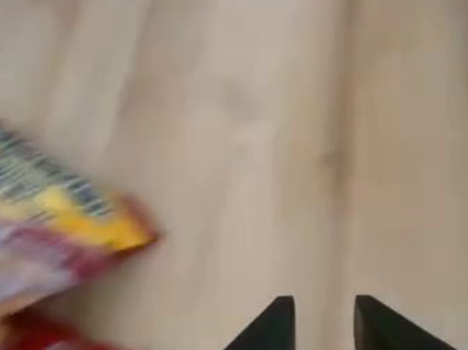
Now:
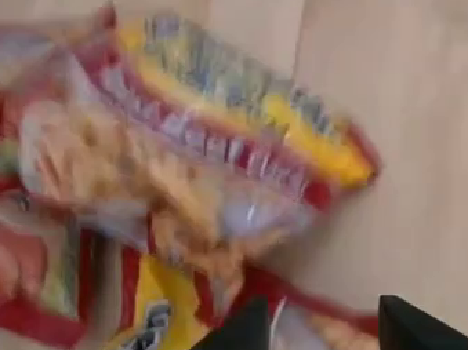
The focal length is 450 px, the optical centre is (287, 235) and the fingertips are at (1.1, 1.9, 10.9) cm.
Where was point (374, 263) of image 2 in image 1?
[155, 312]
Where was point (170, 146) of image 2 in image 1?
out of view
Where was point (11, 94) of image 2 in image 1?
out of view
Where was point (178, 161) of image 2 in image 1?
out of view
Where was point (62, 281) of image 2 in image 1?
out of view
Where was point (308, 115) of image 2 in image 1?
[79, 202]
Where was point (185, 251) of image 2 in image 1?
out of view
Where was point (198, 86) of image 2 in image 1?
out of view
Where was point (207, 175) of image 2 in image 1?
out of view
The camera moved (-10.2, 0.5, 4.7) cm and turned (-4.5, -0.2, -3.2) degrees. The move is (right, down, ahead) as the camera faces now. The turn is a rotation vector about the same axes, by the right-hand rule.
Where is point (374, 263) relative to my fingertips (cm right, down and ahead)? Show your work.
In image 1: (155, 312)
Lens distortion: small
Without the rotation = (155, 312) rotated by (4.5, 0.2, 3.2) degrees = (155, 269)
Parallax in x = 155 − 374 = -219 px
Pixels from centre = 155 − 287 = -132 px
Depth = (focal length × move right − pixels from centre × move ahead) / parallax = (450 × (-10.2) − (-132) × 4.7) / (-219) = (-4590 − (-620.4)) / (-219) = -3969.6 / (-219) = 18.1 cm
Right of the camera = (x − centre x) × depth / focal length = (374 − 287) × 18.1 / 450 = 3.5 cm
Down from the camera = (y − centre y) × depth / focal length = (263 − 235) × 18.1 / 450 = 1.1 cm
Offset = (right, down, depth) − fingertips = (3.5, 1.1, 18.1) − (1.1, 1.9, 10.9) = (2.4, -0.8, 7.2) cm
Between the fingers? no
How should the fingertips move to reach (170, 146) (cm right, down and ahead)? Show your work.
In image 1: out of view, so can't triangulate
Depth ≈ 13.7 cm
Right of the camera = (x − centre x) × depth / focal length = (170 − 287) × 13.7 / 450 = -3.6 cm
Down from the camera = (y − centre y) × depth / focal length = (146 − 235) × 13.7 / 450 = -2.7 cm
Offset = (right, down, depth) − fingertips = (-3.6, -2.7, 13.7) − (1.1, 1.9, 10.9) = (-4.7, -4.6, 2.8) cm
Between the fingers? no
